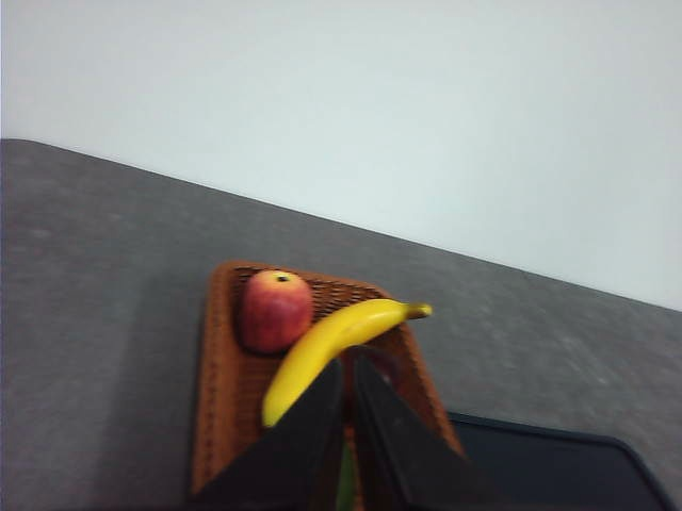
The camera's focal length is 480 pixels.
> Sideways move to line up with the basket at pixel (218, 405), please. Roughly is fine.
4 inches left
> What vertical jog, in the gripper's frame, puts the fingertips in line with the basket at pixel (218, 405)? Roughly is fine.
6 inches down
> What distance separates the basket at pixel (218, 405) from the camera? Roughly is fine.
13 inches
